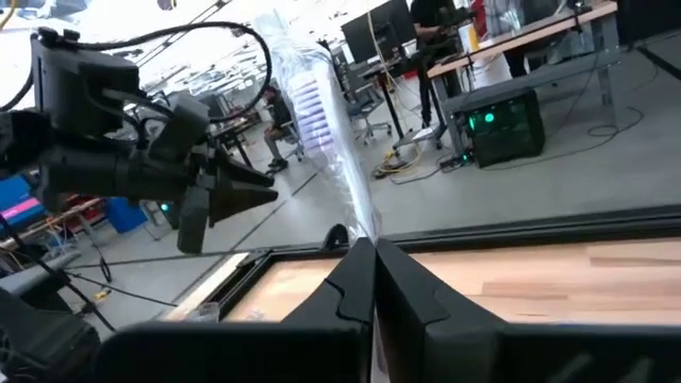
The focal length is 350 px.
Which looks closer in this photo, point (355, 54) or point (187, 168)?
point (187, 168)

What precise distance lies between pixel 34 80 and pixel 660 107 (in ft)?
11.761

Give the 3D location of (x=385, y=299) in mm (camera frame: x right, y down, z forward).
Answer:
(11, 27, 86)

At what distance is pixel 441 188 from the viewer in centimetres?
286.8

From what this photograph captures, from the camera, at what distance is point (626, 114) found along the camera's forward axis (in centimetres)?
274.9

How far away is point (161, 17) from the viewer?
496.9 centimetres

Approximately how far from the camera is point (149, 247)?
182.10 inches

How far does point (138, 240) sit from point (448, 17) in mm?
5028

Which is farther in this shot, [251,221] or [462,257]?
[251,221]

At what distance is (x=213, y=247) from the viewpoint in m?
3.670

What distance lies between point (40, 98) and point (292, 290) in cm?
43.9

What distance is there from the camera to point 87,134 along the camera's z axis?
0.968 feet

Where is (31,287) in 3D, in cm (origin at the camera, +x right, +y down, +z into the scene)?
(-74.4, 22.9, 82.3)

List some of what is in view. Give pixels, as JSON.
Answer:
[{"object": "clear-wrapped toothbrush", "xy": [324, 138]}]

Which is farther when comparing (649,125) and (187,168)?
(649,125)

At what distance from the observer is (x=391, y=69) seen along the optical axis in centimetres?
363.6

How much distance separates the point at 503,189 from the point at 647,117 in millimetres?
1249

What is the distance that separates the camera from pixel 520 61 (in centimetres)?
294.4
